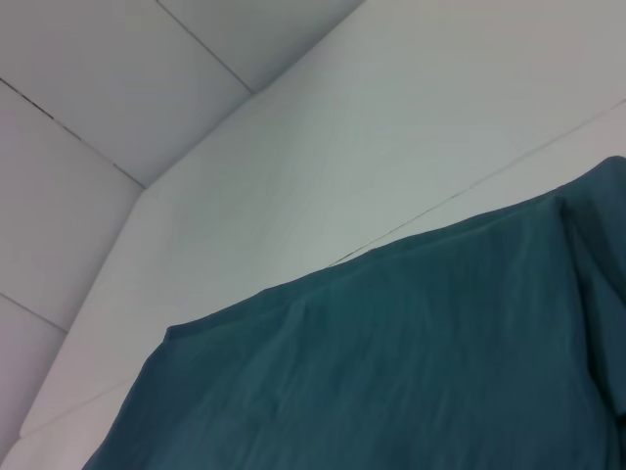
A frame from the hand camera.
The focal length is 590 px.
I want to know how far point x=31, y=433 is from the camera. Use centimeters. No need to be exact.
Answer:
Roughly 88 centimeters from the viewpoint.
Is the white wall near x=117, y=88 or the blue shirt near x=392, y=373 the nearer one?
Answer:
The blue shirt is closest.
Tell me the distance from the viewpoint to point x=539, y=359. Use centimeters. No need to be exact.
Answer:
Point x=539, y=359 sits about 31 centimeters away.
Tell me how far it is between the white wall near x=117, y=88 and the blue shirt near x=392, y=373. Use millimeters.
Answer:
Close to 950 millimeters.
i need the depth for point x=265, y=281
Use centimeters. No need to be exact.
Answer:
That's 62 centimeters.
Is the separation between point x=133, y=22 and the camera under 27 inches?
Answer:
no
